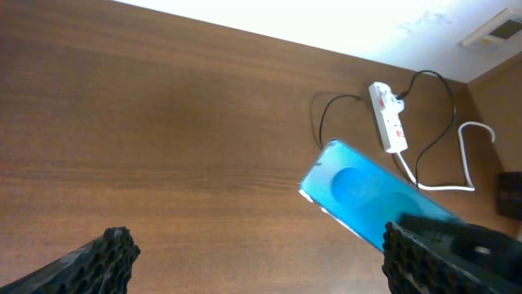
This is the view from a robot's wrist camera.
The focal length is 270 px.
What's the approach distance from the fingertips to the phone at x=357, y=192?
Answer: ~15.6 cm
Which way to the phone at x=357, y=192 from the tool tip, left or right?
Answer: right
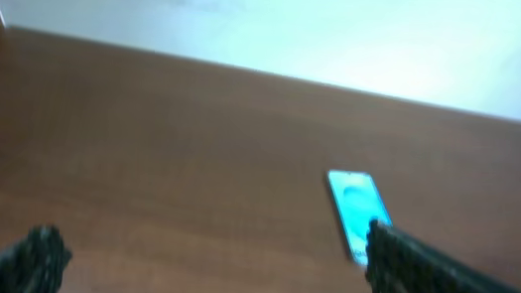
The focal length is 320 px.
What's the approach distance from the fingertips to the phone at x=355, y=195?
Answer: ~29.8 cm
Which way to the phone at x=355, y=195 from the tool tip, left or right?
Answer: right
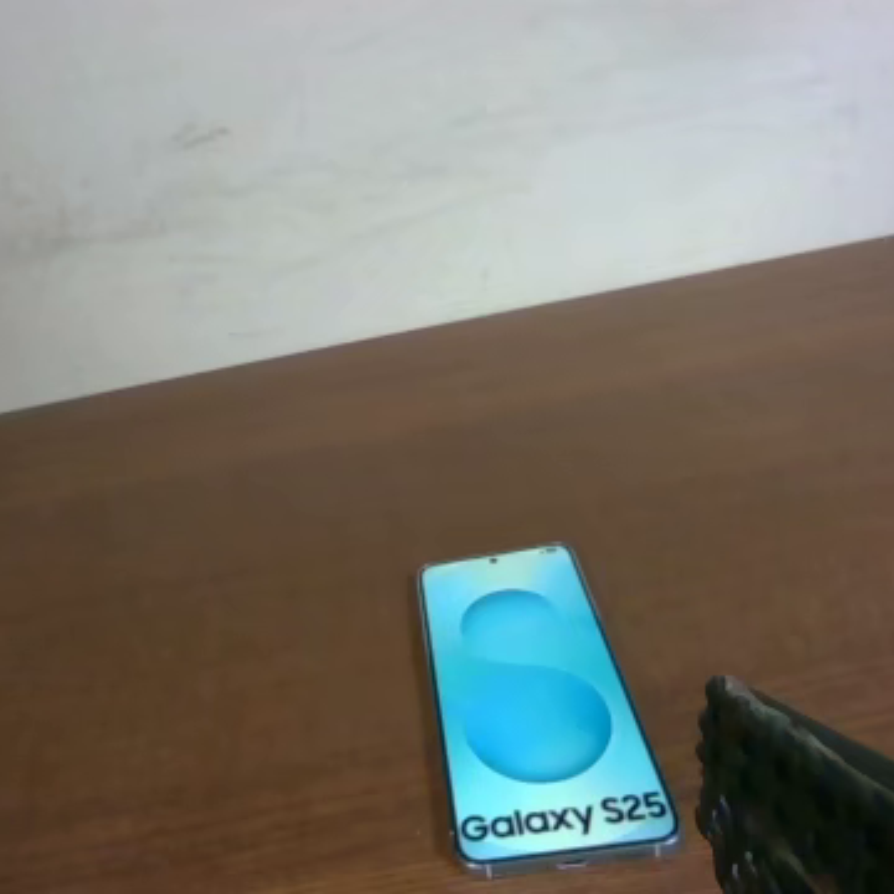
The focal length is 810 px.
What's the approach distance from the fingertips to the phone at x=562, y=805?
Answer: ~11.0 cm
Which way to the phone at x=562, y=805 from the tool tip, left or right?
Answer: right
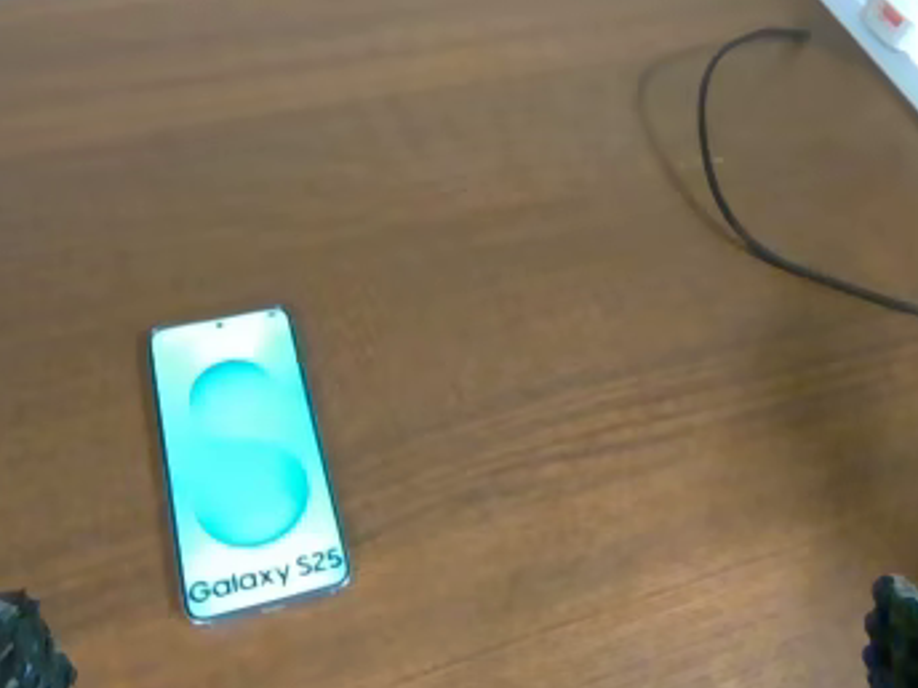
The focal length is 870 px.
What's the approach distance from the fingertips to the phone at x=262, y=556?
Answer: ~21.6 cm
Which way to the phone at x=262, y=556 from the tool tip, left or right?
Answer: left
